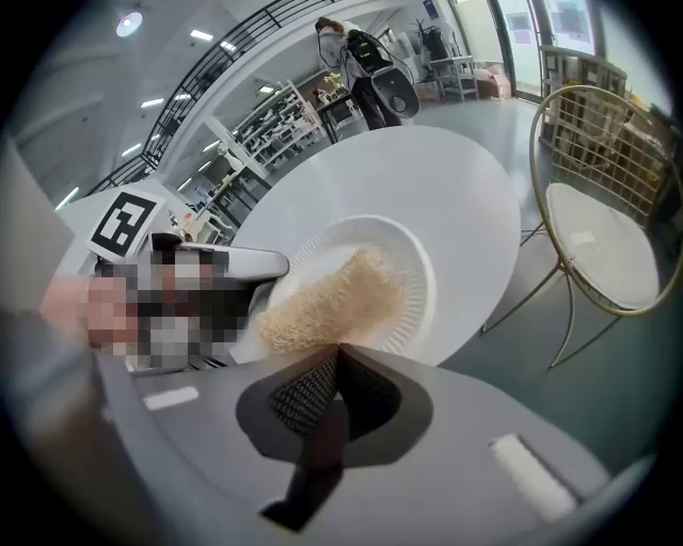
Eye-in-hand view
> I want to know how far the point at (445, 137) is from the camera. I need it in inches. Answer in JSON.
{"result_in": 7.3}
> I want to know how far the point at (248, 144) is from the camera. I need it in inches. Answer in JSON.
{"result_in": 134.2}
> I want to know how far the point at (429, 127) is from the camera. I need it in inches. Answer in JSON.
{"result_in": 8.5}
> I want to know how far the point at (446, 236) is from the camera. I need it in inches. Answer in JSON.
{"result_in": 5.0}
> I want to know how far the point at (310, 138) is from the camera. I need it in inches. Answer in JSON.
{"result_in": 140.1}
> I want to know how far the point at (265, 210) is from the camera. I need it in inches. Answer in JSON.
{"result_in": 14.1}
